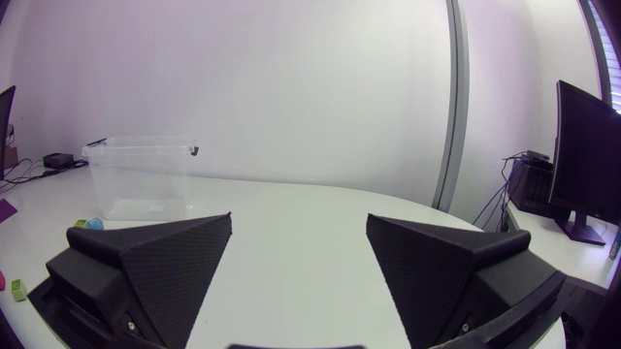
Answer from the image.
Operator: Quick one: depth of the spot at [329, 258]?
Robot: 0.382 meters
Operator: Say the depth of the spot at [185, 261].
Robot: 0.062 meters
Operator: How far is the spot at [309, 144] from where the picture was taken?
Robot: 0.796 meters
Operator: Between the spot at [268, 107] and the spot at [376, 316], how far is it?
Robot: 0.695 meters
Operator: farther from camera: the spot at [284, 70] than the spot at [471, 174]? Yes or no?
Robot: No
Operator: From this vantage point, how far off is the spot at [268, 107]?
Robot: 0.755 meters
